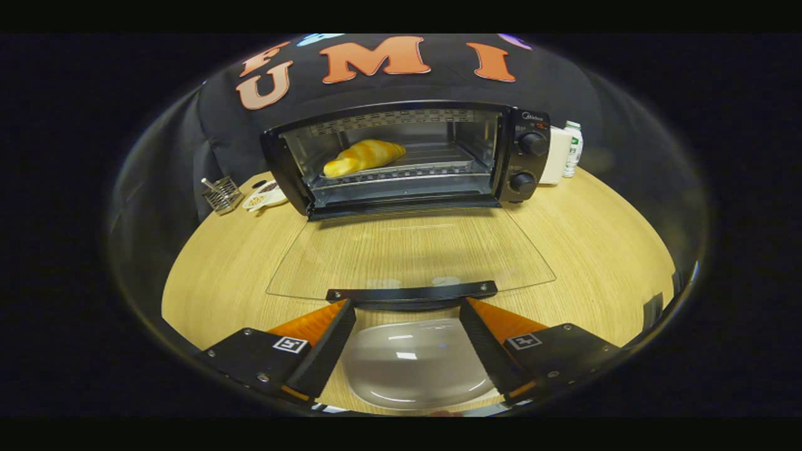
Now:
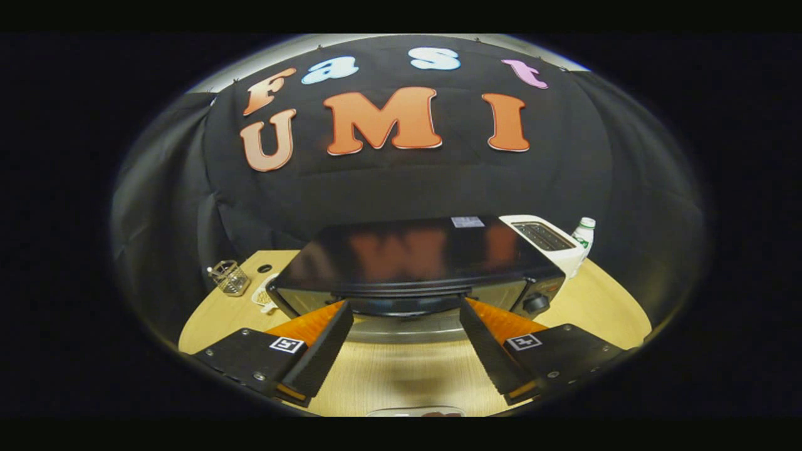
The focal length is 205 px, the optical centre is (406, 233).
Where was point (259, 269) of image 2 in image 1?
[254, 186]
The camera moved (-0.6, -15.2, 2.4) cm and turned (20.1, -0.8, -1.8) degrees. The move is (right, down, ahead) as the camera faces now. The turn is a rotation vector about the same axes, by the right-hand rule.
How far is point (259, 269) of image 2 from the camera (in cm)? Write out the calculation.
Match in image 1: (254, 186)
Lens distortion: too large to triangulate
Depth by eye ≈ 59.0 cm
